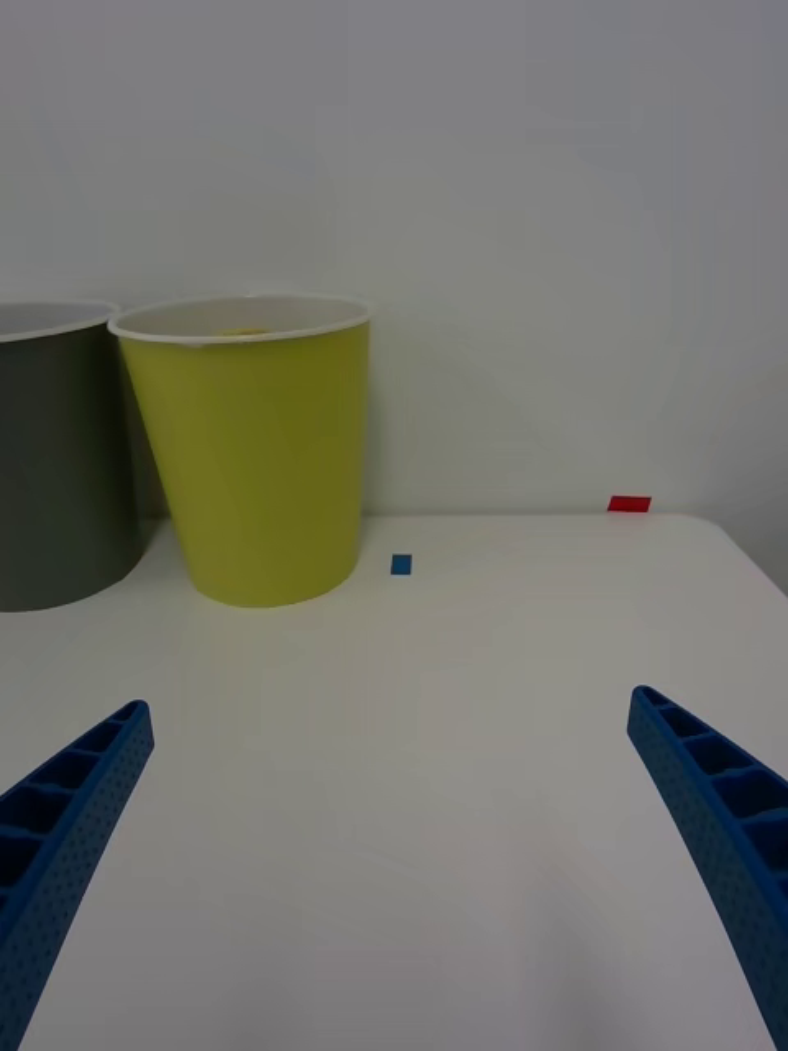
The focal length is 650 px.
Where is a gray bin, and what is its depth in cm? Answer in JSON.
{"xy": [59, 462], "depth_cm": 50.1}
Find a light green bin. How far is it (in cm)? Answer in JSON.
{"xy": [263, 450], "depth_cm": 47.4}
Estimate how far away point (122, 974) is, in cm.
29.0
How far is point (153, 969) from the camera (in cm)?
29.1
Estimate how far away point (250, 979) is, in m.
0.29
